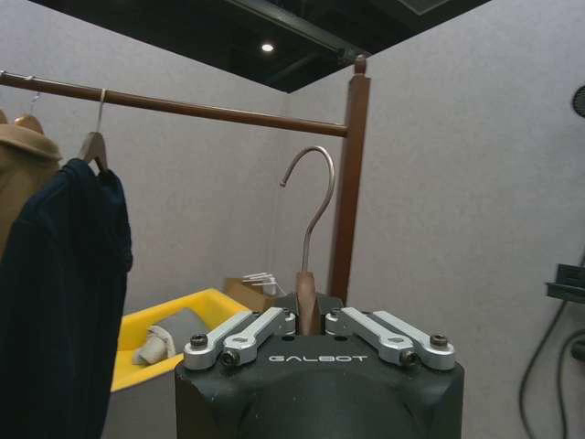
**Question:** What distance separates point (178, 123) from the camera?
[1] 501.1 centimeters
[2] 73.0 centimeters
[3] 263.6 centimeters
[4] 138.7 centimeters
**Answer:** [4] 138.7 centimeters

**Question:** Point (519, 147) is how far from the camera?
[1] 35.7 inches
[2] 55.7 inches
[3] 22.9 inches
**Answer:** [1] 35.7 inches

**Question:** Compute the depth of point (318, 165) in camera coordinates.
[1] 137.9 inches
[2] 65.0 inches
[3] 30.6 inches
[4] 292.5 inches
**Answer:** [2] 65.0 inches

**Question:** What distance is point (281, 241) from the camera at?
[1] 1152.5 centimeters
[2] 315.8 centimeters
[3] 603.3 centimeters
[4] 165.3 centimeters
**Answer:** [4] 165.3 centimeters

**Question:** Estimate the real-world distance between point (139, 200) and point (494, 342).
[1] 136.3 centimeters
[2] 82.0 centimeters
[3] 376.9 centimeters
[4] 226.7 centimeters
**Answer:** [1] 136.3 centimeters

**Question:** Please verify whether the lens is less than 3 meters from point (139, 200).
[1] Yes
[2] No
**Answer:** [1] Yes

